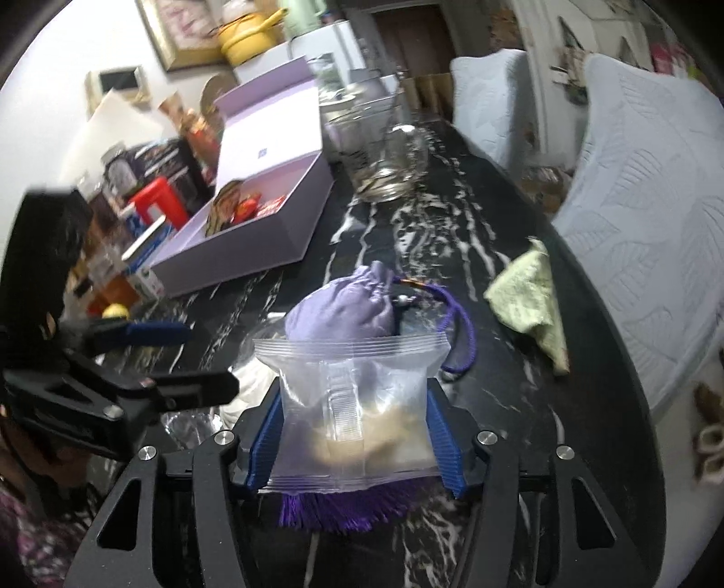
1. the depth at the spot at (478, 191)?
Somewhere near 10.9 inches.
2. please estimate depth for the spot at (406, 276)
That's 8.4 inches.
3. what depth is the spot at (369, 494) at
Depth: 4.4 inches.
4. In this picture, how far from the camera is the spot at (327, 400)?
It's roughly 4.0 inches from the lens.
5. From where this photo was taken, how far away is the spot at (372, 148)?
The spot at (372, 148) sits about 10.4 inches away.
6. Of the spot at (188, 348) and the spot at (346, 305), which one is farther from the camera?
The spot at (188, 348).
